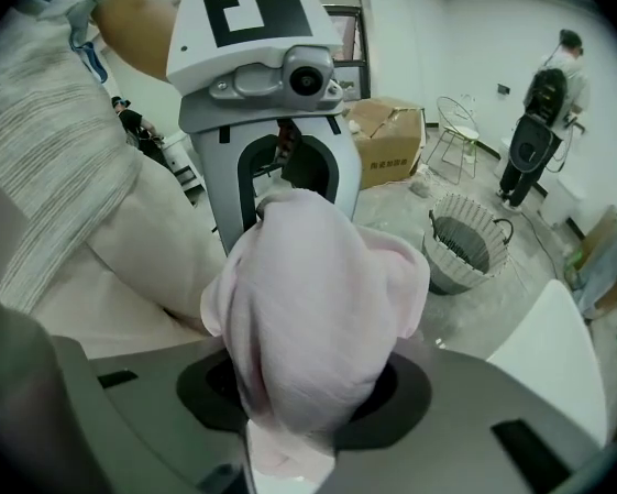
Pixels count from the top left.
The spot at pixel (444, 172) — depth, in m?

Roughly 1.431 metres from the viewpoint.

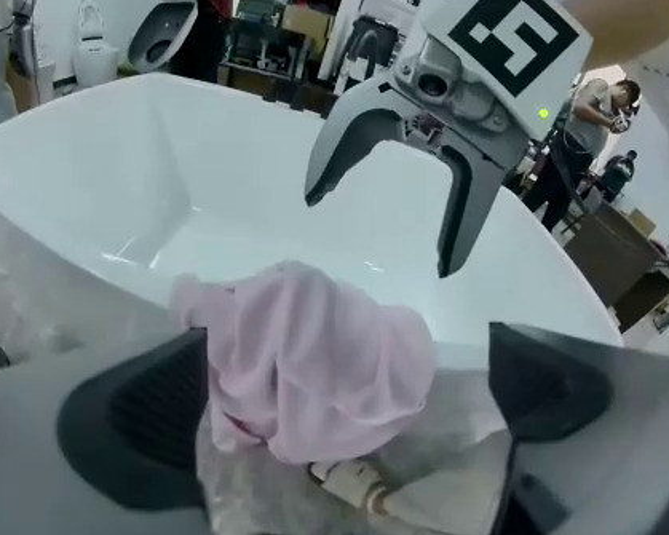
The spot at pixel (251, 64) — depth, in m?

Roughly 2.150 metres from the viewpoint.

